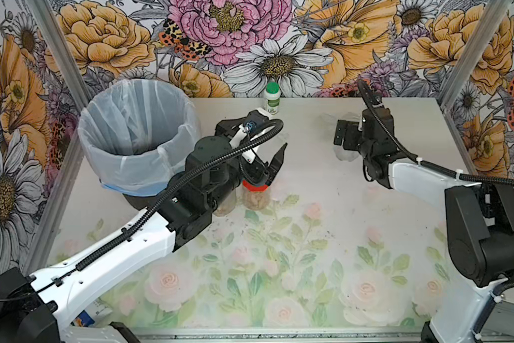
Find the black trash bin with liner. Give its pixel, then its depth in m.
(136, 135), 0.982 m
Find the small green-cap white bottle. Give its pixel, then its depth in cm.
(273, 90), 114.9 cm
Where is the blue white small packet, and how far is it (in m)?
(82, 319), 0.787 m
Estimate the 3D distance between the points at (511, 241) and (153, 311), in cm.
69.2
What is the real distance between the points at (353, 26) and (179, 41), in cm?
50.1
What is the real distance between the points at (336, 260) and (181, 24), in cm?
74.7
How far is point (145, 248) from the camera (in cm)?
51.1
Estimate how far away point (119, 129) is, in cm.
92.4
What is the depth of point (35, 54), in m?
1.00
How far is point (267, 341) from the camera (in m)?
0.82
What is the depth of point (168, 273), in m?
0.88
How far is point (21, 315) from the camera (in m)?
0.47
